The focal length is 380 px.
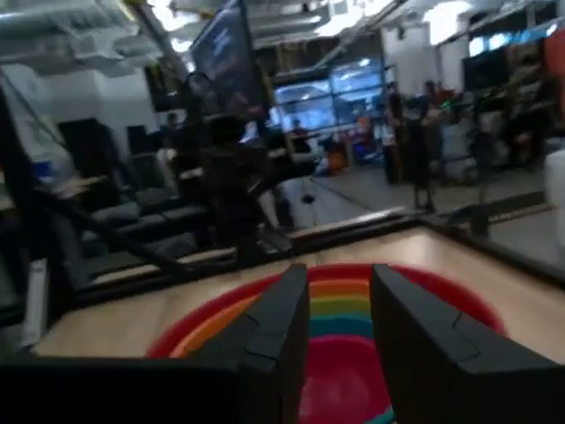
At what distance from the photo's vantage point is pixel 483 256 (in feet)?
1.951

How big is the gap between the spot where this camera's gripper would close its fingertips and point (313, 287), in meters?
0.283

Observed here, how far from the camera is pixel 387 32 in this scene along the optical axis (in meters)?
5.287

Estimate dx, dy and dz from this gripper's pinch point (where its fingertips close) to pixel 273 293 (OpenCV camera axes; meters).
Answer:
(-0.017, -0.001, -0.024)

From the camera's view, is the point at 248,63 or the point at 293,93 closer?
the point at 248,63

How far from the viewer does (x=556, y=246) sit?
251.8cm

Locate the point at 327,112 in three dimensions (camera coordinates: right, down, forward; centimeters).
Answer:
(66.2, -144.2, 552.9)

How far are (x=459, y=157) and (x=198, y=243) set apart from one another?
4277 mm

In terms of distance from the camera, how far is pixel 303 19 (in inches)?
211.91

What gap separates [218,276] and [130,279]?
7.56 inches

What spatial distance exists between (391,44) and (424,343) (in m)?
5.948

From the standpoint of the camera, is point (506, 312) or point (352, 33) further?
point (352, 33)

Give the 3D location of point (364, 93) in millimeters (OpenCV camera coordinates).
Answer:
(1179, -1699, 5444)

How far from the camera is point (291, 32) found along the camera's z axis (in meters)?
5.421

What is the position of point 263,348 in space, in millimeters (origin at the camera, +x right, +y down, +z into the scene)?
(-3, 22, 61)

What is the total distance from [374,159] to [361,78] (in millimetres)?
1171

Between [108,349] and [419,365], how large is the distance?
1.905 ft

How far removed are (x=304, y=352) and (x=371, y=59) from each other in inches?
231.11

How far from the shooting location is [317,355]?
33.5cm

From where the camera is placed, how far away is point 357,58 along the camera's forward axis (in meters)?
5.409

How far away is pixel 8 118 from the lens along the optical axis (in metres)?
0.670

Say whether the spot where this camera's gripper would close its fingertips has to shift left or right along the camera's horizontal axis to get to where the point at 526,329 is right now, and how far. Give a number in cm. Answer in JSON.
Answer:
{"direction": "right", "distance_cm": 24.5}

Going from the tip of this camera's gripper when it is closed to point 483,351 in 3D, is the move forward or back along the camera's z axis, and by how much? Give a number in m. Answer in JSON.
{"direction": "back", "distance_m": 0.050}

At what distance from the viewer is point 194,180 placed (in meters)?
0.582

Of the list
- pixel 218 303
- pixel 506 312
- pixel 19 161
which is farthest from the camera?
pixel 19 161

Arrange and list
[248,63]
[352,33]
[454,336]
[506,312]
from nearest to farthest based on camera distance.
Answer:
[454,336] → [506,312] → [248,63] → [352,33]
